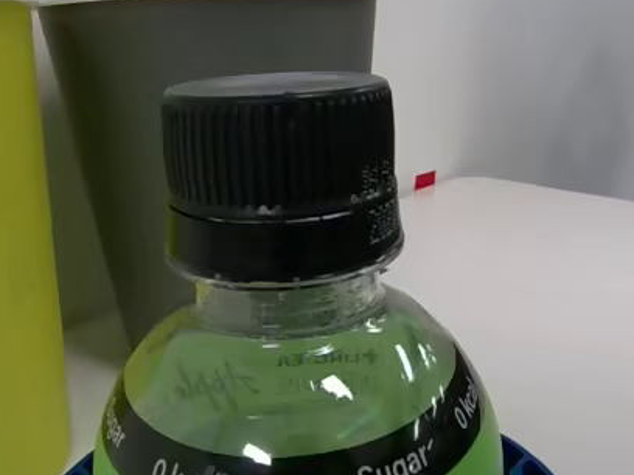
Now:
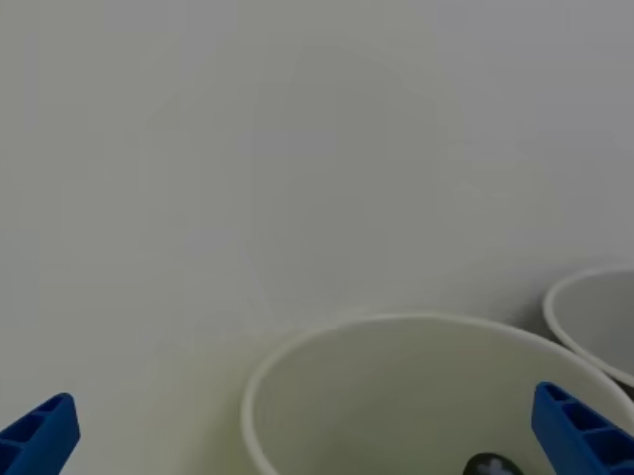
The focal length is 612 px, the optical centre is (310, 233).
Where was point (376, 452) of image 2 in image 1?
out of view
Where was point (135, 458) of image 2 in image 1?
out of view
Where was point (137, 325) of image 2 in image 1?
out of view
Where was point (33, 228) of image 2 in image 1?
out of view
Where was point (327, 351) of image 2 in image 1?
out of view
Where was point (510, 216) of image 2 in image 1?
out of view
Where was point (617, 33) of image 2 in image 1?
out of view
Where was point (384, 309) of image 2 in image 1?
out of view
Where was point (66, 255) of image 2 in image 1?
out of view
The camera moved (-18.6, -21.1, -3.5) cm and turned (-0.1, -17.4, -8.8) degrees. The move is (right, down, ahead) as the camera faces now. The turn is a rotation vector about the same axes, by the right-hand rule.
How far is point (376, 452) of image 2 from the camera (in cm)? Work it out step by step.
In image 1: out of view, so can't triangulate
Depth by eye ≈ 42.8 cm
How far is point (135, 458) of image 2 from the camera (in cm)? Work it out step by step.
In image 1: out of view, so can't triangulate
Depth by eye ≈ 37.0 cm
